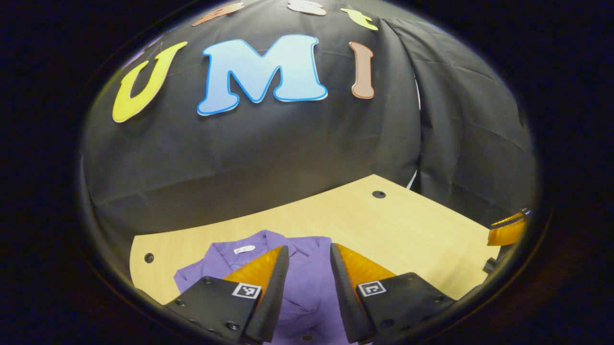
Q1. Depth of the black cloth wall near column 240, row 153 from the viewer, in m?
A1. I'd say 0.435 m.

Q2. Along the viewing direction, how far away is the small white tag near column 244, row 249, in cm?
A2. Looks like 34.2 cm.

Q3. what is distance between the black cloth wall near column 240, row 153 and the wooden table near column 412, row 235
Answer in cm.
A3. That's roughly 58.8 cm.

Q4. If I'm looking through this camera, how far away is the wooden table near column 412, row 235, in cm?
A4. Its depth is about 33.4 cm.

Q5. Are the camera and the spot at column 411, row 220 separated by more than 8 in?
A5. Yes

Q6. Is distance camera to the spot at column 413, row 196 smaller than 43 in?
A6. Yes

